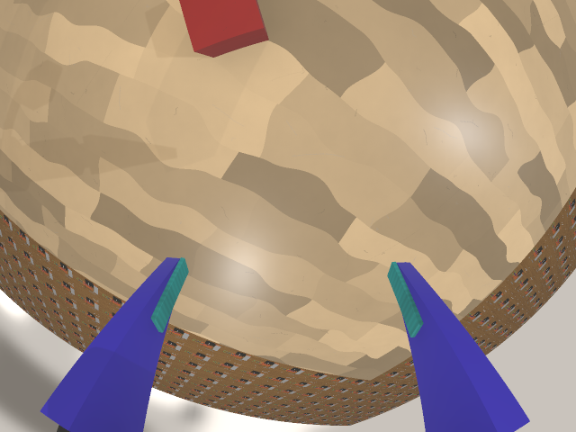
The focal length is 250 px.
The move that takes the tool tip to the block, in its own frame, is 4 centimeters to the left, 12 centimeters up and 10 centimeters forward.
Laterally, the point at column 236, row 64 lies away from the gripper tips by 5 centimeters to the left.
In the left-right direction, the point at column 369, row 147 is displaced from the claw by 8 centimeters to the right.
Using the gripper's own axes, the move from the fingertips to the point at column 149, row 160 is 15 centimeters to the left, 1 centimeter up and 15 centimeters forward.
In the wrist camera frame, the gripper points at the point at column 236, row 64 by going up.
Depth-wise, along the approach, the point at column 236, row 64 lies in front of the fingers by 15 centimeters.
